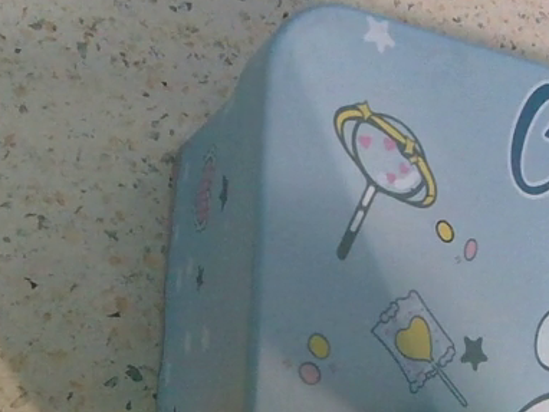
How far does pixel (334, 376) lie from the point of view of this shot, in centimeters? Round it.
About 9 cm.
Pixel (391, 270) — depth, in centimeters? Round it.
9 cm or so.
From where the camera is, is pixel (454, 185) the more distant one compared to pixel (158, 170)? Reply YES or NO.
NO
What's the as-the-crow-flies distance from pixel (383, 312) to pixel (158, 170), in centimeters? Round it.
I get 8 cm.
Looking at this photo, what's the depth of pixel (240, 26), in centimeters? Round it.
I'd estimate 17 cm.
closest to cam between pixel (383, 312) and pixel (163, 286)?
Pixel (383, 312), by the look of it.
